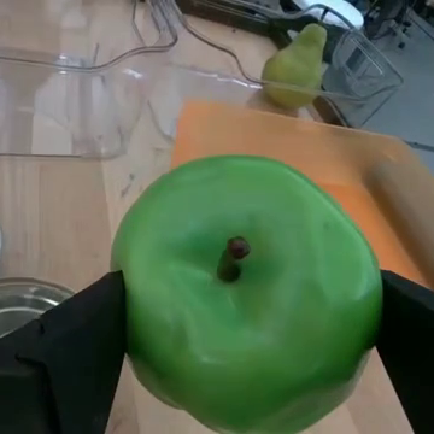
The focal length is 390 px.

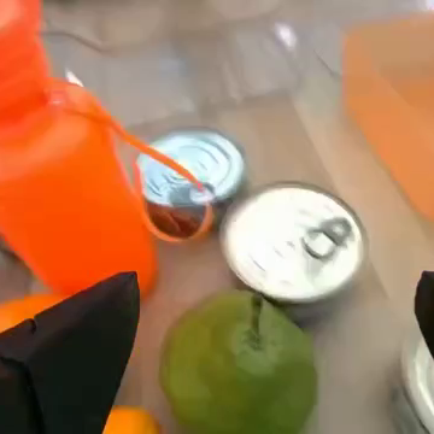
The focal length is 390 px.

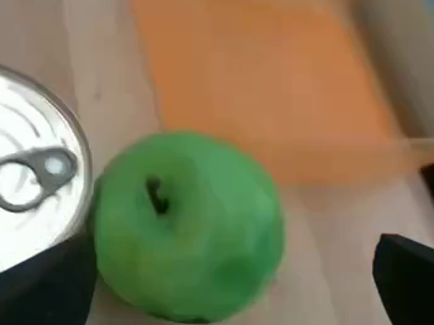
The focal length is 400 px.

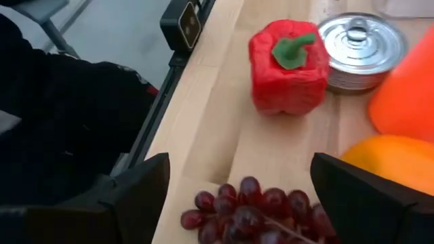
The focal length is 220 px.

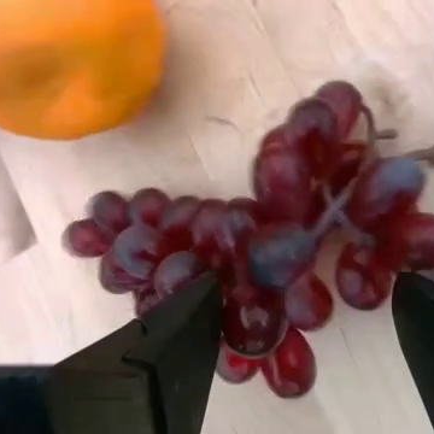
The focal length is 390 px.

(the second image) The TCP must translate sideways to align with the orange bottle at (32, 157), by 9.2 cm left.
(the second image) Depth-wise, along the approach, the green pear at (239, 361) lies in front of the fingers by 3.5 cm.
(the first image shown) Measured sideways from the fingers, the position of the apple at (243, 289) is 0.3 cm left.
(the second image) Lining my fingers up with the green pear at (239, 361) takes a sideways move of 1.0 cm left.
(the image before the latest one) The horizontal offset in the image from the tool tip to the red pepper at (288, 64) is 4.0 cm right.
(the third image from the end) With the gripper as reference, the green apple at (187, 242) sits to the left.
